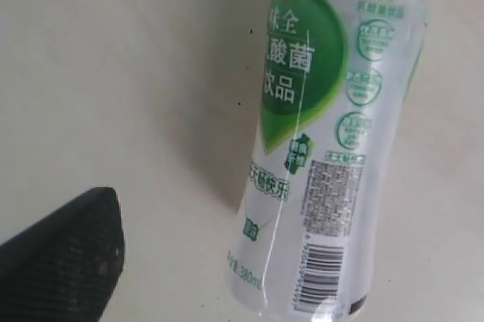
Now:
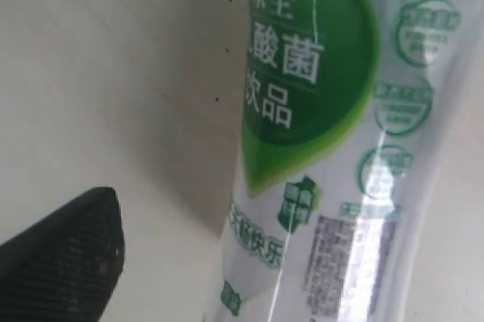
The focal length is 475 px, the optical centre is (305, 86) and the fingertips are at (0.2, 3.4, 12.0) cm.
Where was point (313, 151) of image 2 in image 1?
[307, 117]
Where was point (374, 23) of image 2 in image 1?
[344, 35]
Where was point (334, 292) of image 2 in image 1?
[322, 215]
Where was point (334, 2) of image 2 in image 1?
[320, 23]
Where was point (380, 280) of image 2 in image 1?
[353, 209]
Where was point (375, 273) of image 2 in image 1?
[349, 203]
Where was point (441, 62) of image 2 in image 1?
[385, 59]
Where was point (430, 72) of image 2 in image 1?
[379, 65]
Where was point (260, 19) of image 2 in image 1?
[275, 36]
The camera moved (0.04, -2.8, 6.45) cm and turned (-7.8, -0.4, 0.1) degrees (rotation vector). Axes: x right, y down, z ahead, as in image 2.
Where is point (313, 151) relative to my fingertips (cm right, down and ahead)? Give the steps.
In image 1: (307, 117)
Lens distortion: small
Without the rotation = (307, 117) rotated by (7.8, 0.4, -0.1) degrees = (310, 52)
Shift in y = 52 − 151 = -99 px
Pixels from centre = 52 − 86 = -34 px
Depth = (focal length × move down − pixels from centre × move ahead) / shift = (475 × (-2.8) − (-34) × 6.45) / (-99) = (-1330 − (-219.3)) / (-99) = -1110.7 / (-99) = 11.2 cm
Right of the camera = (x − centre x) × depth / focal length = (313 − 305) × 11.2 / 475 = 0.2 cm
Down from the camera = (y − centre y) × depth / focal length = (151 − 86) × 11.2 / 475 = 1.5 cm
From the fingertips = (right, down, depth) − fingertips = (0.2, 1.5, 11.2) − (0.2, 3.4, 12.0) = (0.0, -1.9, -0.8) cm
If I closed now, would that point be between the fingertips? no
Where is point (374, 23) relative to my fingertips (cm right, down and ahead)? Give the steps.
In image 1: (344, 35)
Lens distortion: small
Without the rotation = (344, 35) rotated by (7.8, 0.4, -0.1) degrees = (348, -32)
Shift in y = -32 − 23 = -55 px
Pixels from centre = -32 − 86 = -118 px
Depth = (focal length × move down − pixels from centre × move ahead) / shift = (475 × (-2.8) − (-118) × 6.45) / (-55) = (-1330 − (-761.1)) / (-55) = -568.9 / (-55) = 10.3 cm
Right of the camera = (x − centre x) × depth / focal length = (374 − 305) × 10.3 / 475 = 1.5 cm
Down from the camera = (y − centre y) × depth / focal length = (23 − 86) × 10.3 / 475 = -1.4 cm
From the fingertips = (right, down, depth) − fingertips = (1.5, -1.4, 10.3) − (0.2, 3.4, 12.0) = (1.3, -4.8, -1.7) cm
If I closed now, would that point be between the fingertips? no
